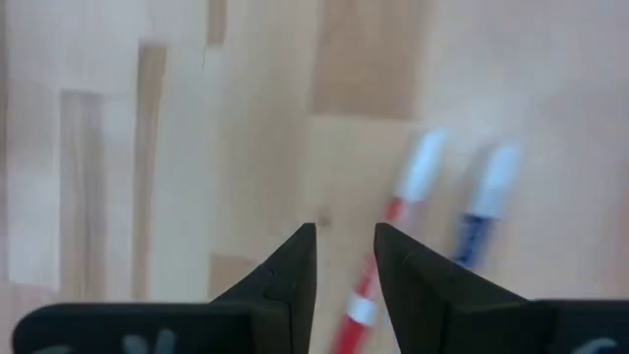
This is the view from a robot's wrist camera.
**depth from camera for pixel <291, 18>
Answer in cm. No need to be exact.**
about 14 cm

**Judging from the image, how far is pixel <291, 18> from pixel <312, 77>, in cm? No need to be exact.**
about 3 cm

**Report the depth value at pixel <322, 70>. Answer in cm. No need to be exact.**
about 14 cm

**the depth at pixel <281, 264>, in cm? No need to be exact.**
about 8 cm

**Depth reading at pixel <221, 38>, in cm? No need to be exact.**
about 14 cm

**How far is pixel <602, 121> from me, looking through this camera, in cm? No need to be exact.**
about 12 cm

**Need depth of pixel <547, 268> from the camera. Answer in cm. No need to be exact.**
about 13 cm

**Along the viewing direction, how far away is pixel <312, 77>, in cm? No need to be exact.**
about 14 cm

